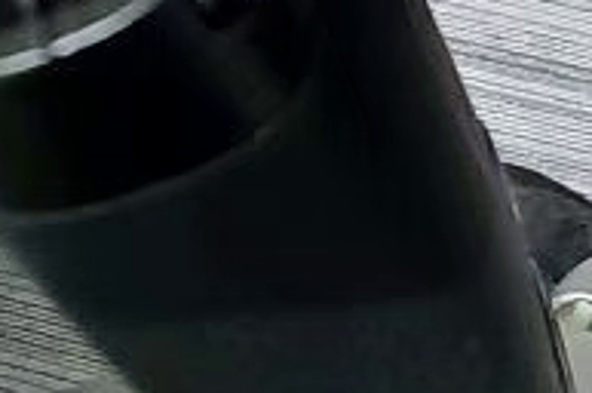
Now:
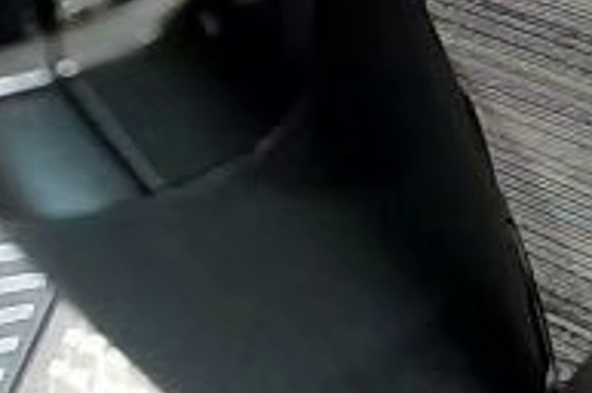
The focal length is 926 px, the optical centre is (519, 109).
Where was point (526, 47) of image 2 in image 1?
hidden
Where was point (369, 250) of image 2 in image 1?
on the gripper
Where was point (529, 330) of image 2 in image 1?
on the gripper
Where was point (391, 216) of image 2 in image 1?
on the gripper
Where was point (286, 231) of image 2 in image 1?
on the gripper
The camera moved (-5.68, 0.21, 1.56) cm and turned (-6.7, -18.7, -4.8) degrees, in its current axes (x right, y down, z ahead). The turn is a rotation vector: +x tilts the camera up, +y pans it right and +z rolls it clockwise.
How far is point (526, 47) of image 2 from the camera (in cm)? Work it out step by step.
Match in image 1: hidden, so can't triangulate
Depth: about 75.5 cm
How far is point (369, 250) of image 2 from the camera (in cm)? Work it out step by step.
Match in image 1: it moves with the camera, so can't triangulate
Depth: about 6.5 cm
